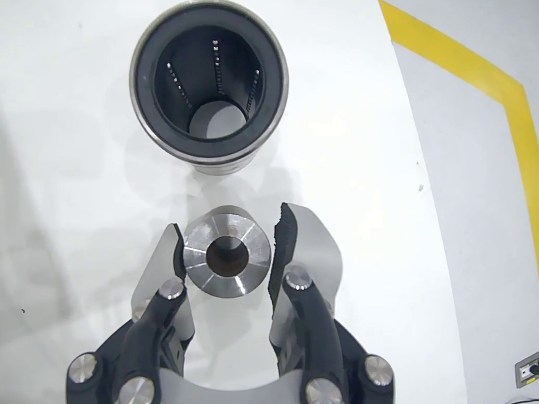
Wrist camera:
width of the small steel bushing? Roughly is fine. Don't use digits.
Four centimetres

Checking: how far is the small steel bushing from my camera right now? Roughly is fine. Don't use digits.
Ten centimetres

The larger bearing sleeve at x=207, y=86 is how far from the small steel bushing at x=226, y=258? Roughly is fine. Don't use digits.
Nine centimetres

